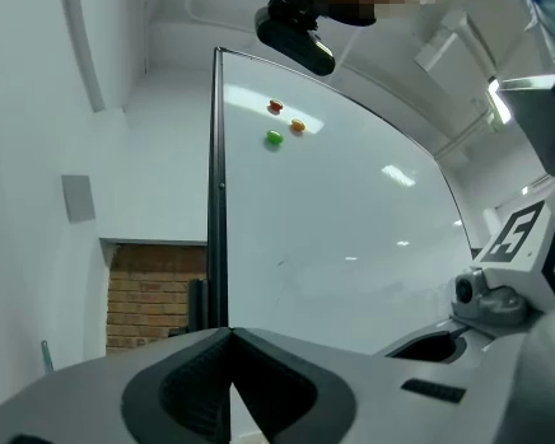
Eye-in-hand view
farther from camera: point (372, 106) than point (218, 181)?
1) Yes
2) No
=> 1
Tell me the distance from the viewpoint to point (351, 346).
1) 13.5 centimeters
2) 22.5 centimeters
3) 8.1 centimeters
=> 2
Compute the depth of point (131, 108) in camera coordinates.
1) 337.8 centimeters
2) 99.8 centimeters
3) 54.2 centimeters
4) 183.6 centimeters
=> 2
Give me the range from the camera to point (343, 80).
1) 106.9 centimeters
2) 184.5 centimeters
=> 2
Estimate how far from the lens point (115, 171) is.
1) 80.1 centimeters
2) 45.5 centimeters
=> 1
